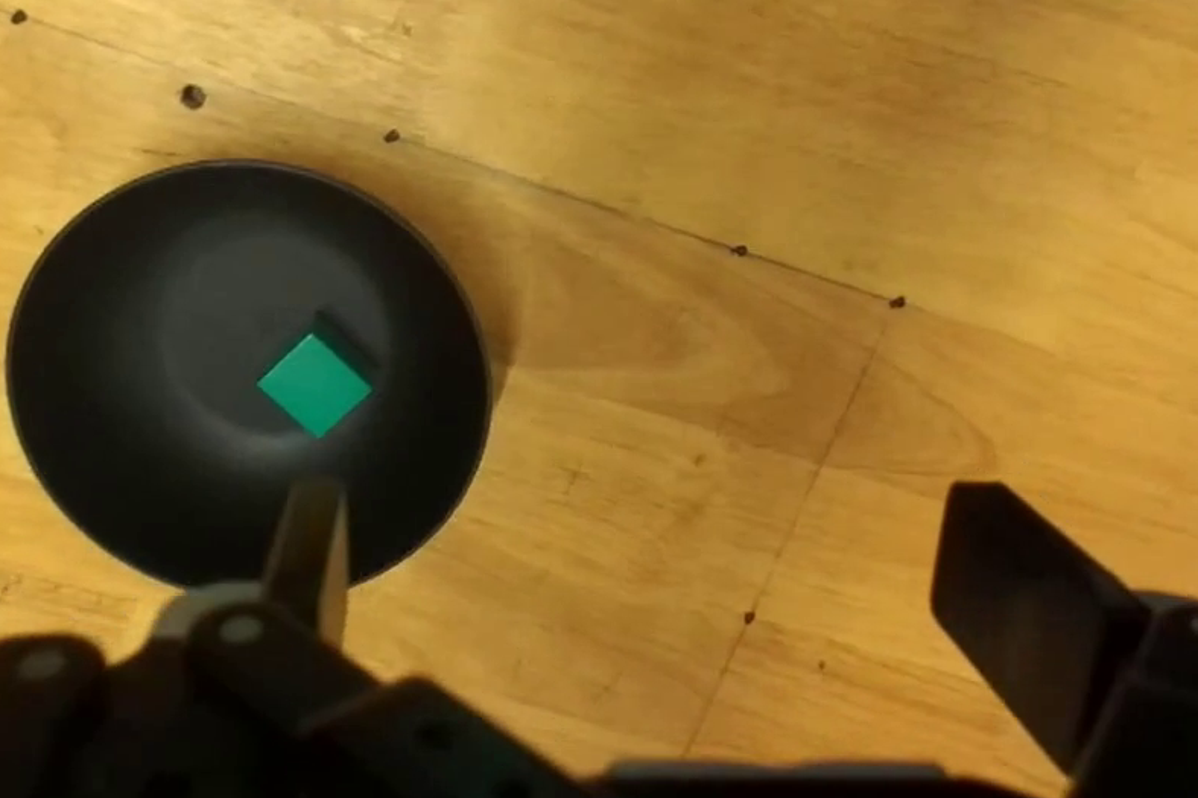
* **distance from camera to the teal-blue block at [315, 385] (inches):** 17.1
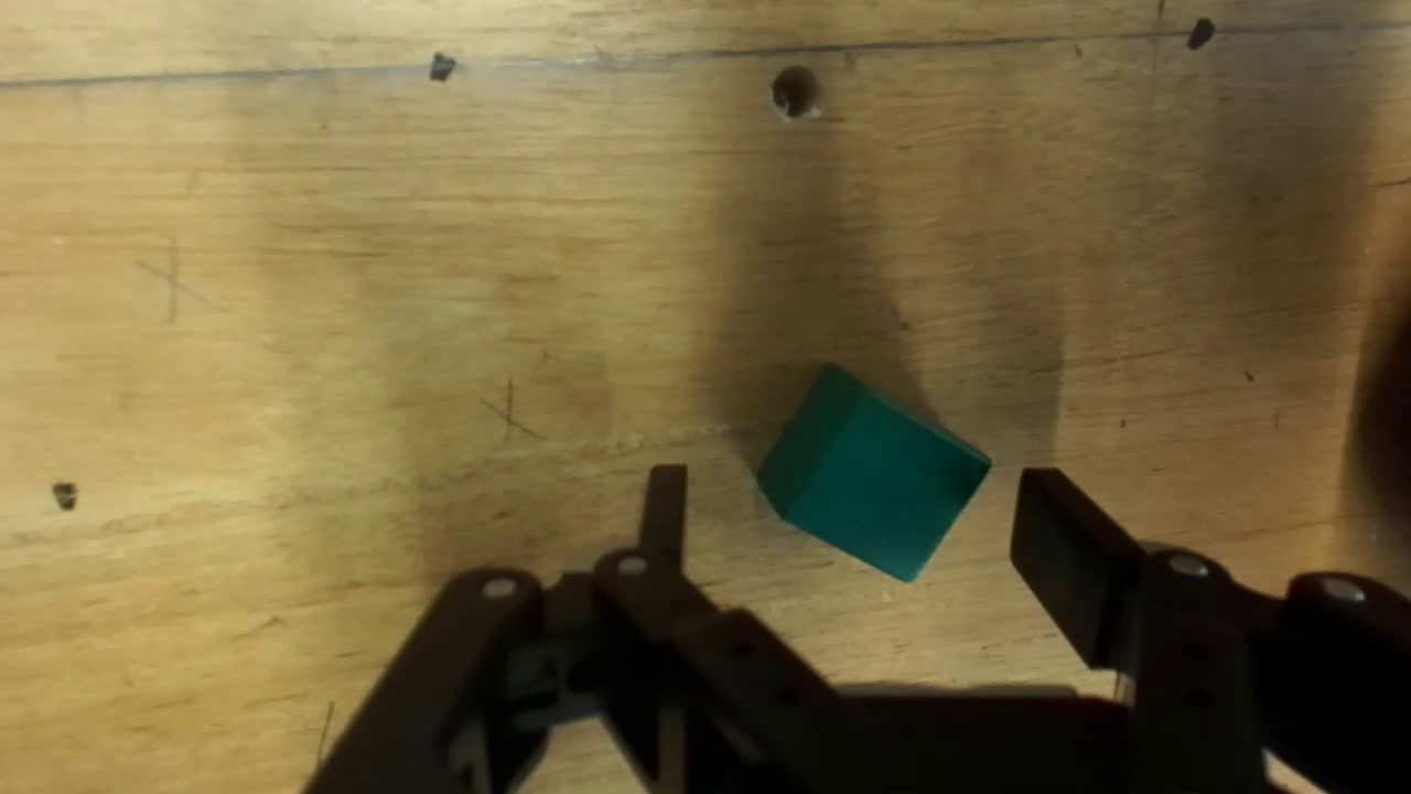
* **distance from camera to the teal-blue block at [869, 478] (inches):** 6.3
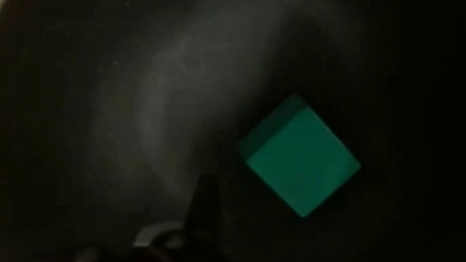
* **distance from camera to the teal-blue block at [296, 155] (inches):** 7.2
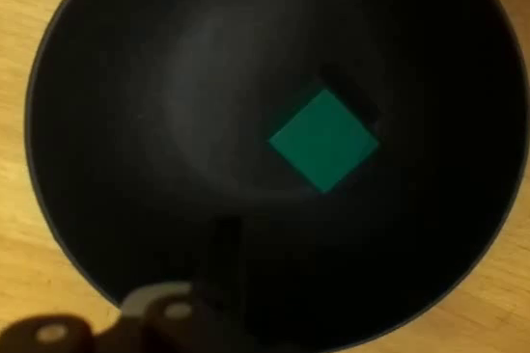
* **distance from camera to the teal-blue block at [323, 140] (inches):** 10.9
